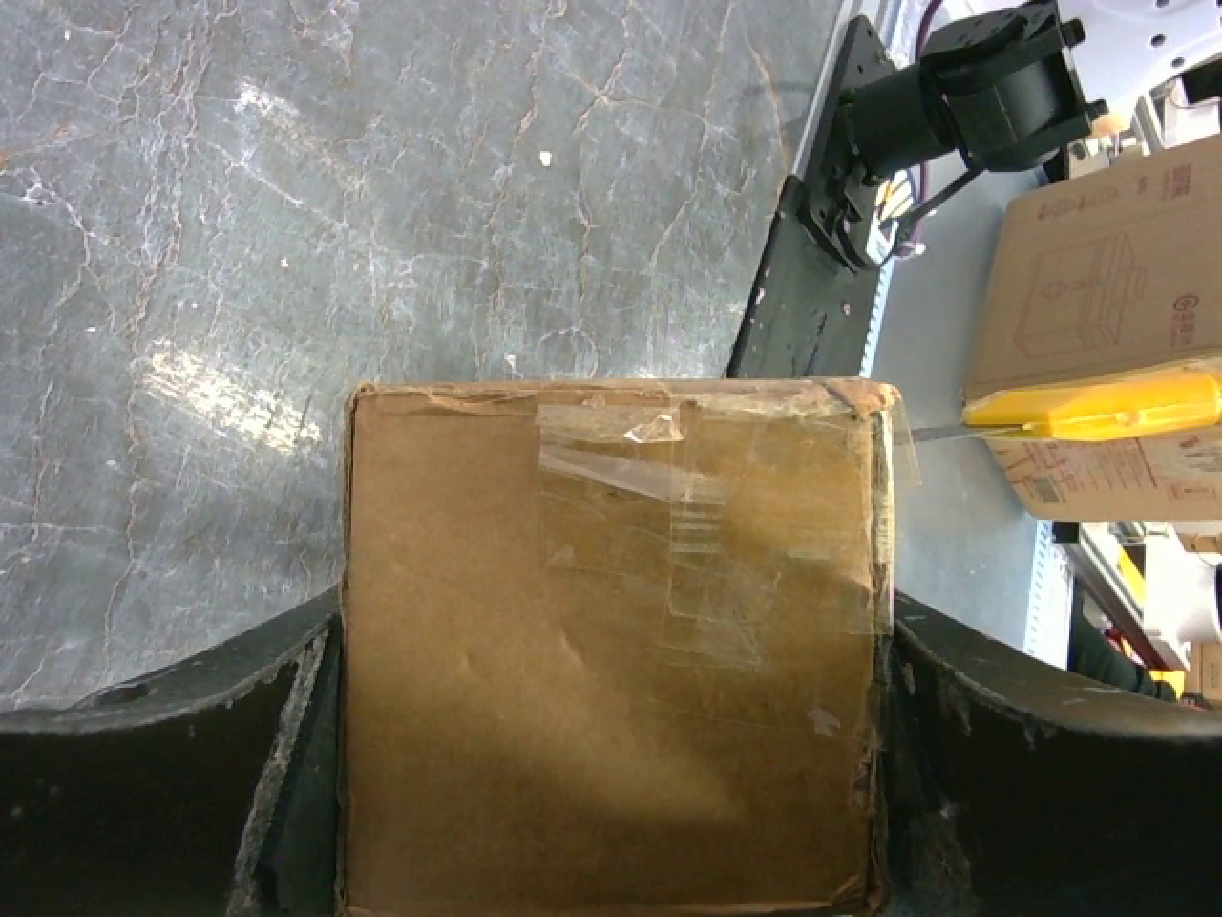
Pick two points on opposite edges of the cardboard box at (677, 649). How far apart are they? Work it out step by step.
Actual size ≈ 6.7 cm
Edge pixels: (347, 643), (881, 653)
Size in the image = √((881 - 347)² + (653 - 643)²) = 534 px
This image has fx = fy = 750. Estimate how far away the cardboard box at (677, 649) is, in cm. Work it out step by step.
Depth = focal length · actual size / size in the image = 750 · 6.7 / 534 = 9.4 cm
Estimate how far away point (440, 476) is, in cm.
9.5
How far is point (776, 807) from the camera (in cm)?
9.3
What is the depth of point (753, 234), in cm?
44.8
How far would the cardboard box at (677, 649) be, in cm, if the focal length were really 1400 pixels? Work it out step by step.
Depth = focal length · actual size / size in the image = 1400 · 6.7 / 534 = 17.6 cm
